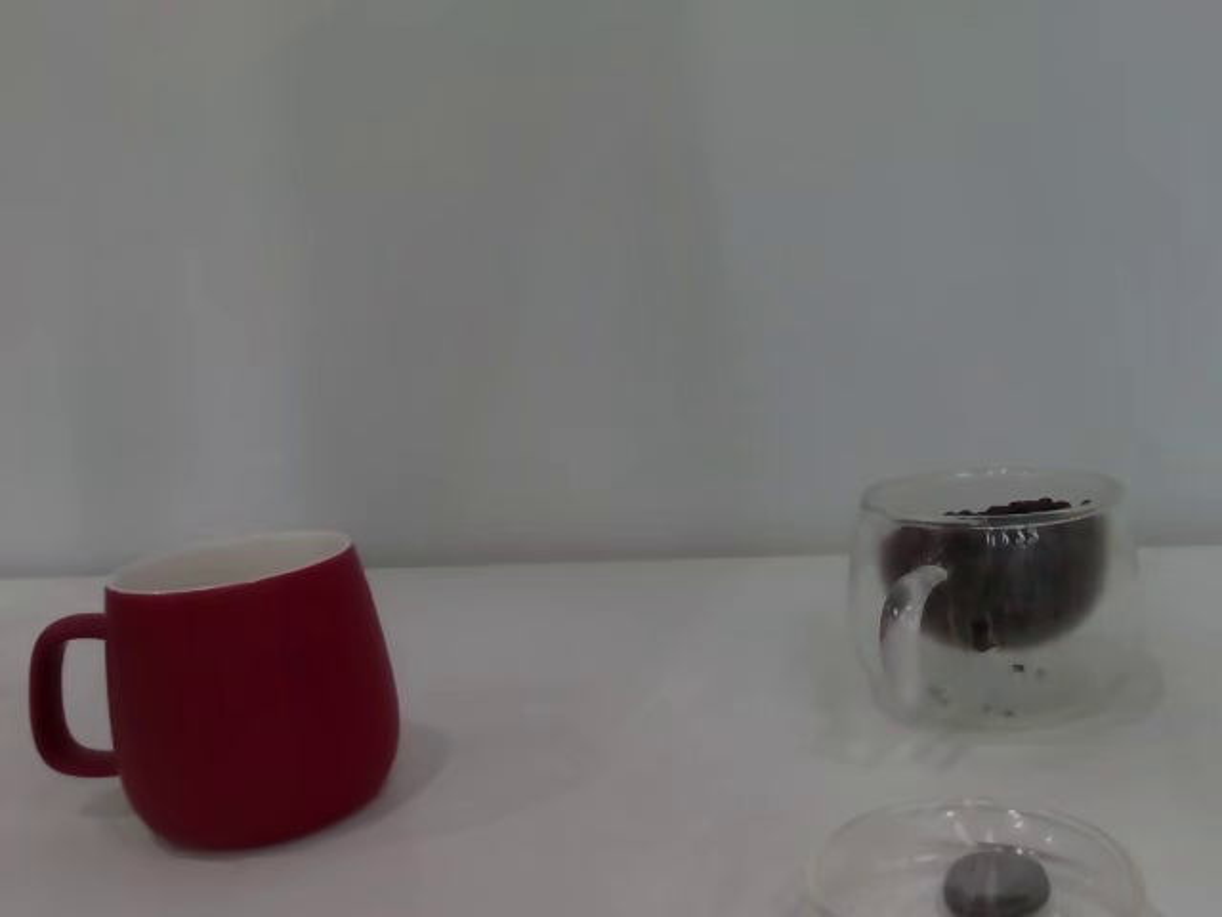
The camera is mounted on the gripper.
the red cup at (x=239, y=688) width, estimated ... 120 mm
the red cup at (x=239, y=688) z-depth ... 349 mm
